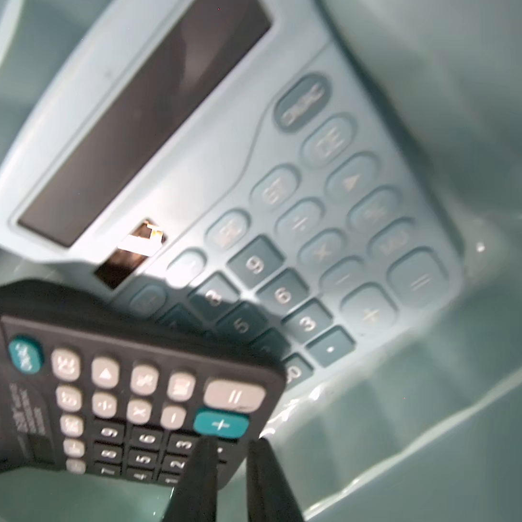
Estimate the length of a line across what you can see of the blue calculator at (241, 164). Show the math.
Actual size ≈ 14.9 cm
Opposite edges: (61, 69), (462, 282)
Size in the image = √((462 - 61)² + (282 - 69)²) = 454 px
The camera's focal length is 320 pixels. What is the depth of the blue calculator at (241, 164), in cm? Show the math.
Distance = focal length · actual size / size in the image = 320 · 14.9 / 454 = 10.5 cm
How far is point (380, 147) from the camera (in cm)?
10.2
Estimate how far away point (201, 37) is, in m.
0.087
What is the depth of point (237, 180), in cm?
10.7
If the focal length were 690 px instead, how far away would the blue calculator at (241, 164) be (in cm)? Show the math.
Distance = focal length · actual size / size in the image = 690 · 14.9 / 454 = 22.6 cm
